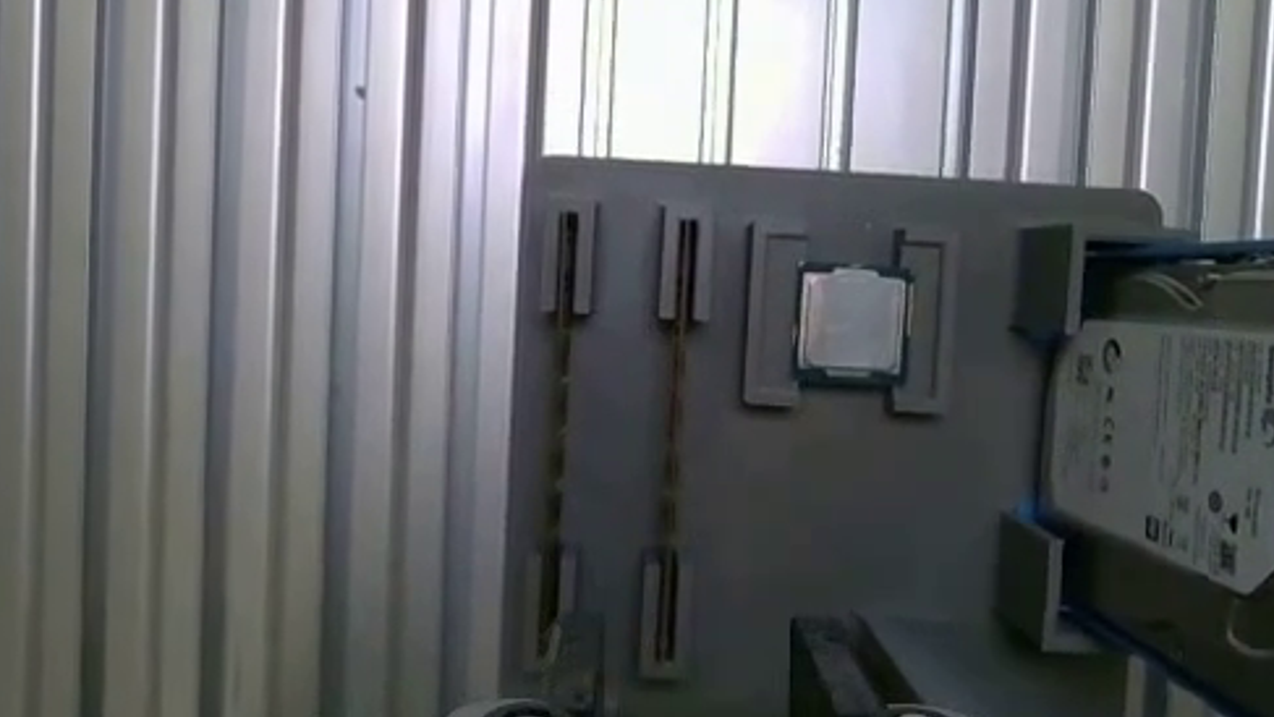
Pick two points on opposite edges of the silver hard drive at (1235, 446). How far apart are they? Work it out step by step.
Physical size ≈ 10.1 cm
Endpoints: (1230, 709), (1239, 264)
Size in the image = √((1239 − 1230)² + (709 − 264)²) = 445 px
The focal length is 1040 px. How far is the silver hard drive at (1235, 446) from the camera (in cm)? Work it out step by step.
Distance = focal length × physical size ÷ size in the image = 1040 × 10.1 ÷ 445 = 23.6 cm
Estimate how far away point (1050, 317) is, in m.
0.30
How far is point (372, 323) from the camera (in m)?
0.34
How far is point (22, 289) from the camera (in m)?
0.34
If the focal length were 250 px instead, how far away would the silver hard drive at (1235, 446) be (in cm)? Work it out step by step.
Distance = focal length × physical size ÷ size in the image = 250 × 10.1 ÷ 445 = 5.7 cm
